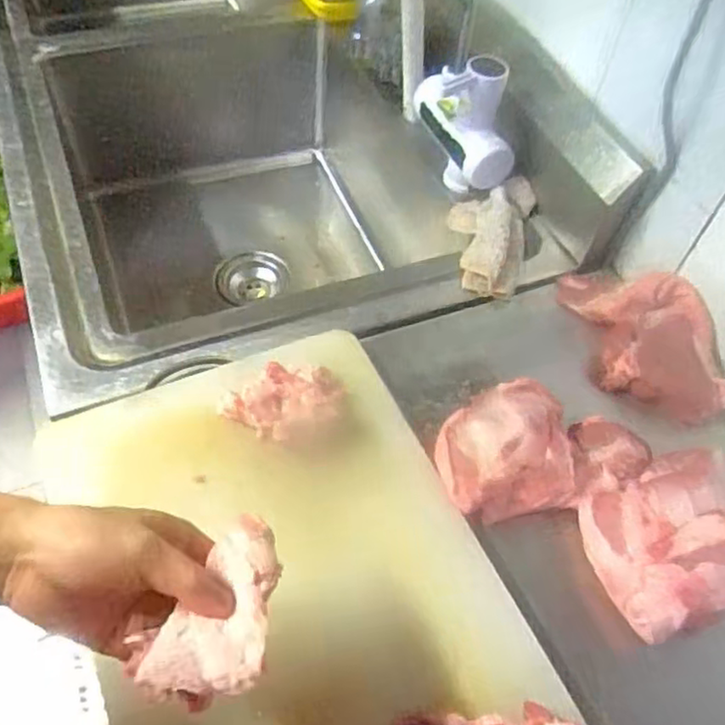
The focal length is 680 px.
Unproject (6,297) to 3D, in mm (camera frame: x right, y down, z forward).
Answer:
(-759, -138, 1451)

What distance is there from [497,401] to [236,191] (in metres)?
0.71

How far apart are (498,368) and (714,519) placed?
230mm

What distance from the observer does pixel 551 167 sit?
728mm

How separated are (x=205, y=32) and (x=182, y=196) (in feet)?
0.85

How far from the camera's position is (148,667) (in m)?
0.33

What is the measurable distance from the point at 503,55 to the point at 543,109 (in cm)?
6.9

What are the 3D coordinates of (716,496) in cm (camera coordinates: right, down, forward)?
(27.8, 10.5, 53.5)

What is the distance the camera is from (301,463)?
56.1cm

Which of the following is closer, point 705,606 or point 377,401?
point 705,606

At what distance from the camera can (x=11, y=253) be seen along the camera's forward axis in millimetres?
1467

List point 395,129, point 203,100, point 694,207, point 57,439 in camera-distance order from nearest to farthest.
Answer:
1. point 57,439
2. point 694,207
3. point 395,129
4. point 203,100

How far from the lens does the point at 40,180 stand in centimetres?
76.4

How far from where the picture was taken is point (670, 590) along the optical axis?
49.8 cm

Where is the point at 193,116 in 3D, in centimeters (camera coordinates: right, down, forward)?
(-29.7, -43.2, 119.8)

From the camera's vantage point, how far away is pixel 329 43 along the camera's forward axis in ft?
3.30

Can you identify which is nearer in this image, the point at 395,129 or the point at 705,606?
the point at 705,606

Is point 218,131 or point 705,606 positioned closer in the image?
point 705,606

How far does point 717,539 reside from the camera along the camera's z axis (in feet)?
1.64

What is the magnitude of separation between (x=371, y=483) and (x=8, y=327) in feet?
4.02

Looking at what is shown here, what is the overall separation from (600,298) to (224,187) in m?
0.69

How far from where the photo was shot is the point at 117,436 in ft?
1.85

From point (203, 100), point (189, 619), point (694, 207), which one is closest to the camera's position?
point (189, 619)
